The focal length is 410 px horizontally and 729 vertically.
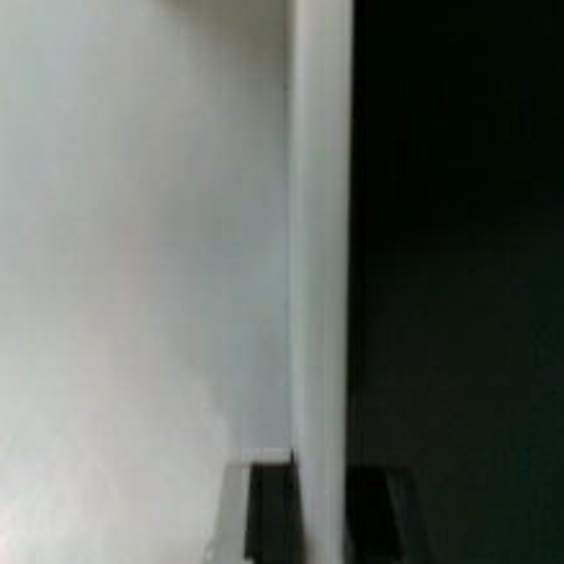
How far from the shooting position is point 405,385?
12.3cm

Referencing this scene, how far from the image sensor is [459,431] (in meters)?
0.127

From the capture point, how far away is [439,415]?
126 millimetres

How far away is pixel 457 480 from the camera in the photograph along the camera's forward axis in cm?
13.1

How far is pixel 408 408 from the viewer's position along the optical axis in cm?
12.5
